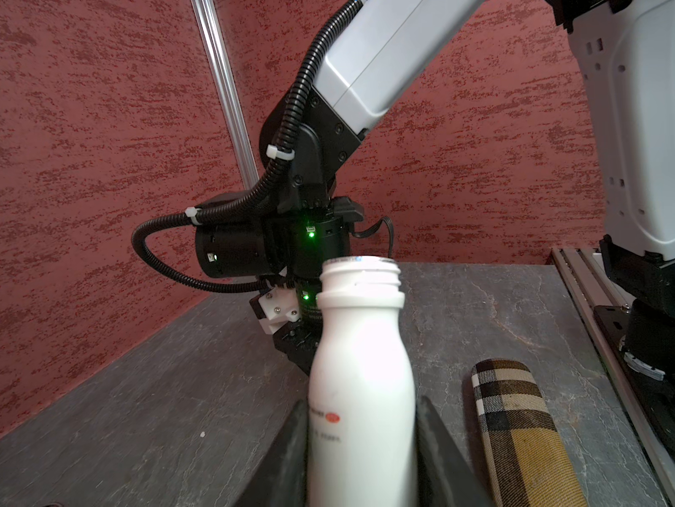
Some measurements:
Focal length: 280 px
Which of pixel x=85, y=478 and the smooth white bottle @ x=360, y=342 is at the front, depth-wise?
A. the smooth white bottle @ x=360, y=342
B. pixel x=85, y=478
A

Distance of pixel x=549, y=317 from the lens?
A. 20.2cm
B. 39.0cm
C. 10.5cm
B

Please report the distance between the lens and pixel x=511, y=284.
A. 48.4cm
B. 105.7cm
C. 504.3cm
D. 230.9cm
A

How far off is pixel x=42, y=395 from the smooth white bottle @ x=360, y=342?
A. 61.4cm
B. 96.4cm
A

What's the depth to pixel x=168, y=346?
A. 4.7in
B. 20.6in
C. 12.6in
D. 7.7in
B

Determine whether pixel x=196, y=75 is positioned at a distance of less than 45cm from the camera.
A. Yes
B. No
B

